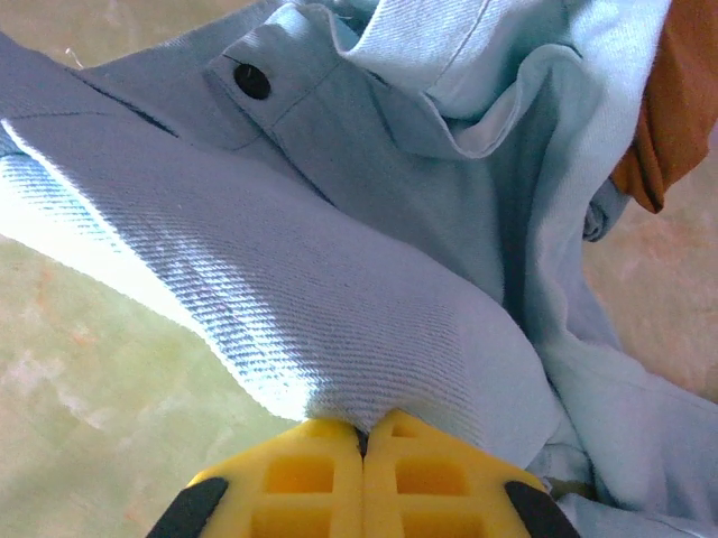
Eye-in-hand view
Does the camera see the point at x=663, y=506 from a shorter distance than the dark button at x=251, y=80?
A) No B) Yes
A
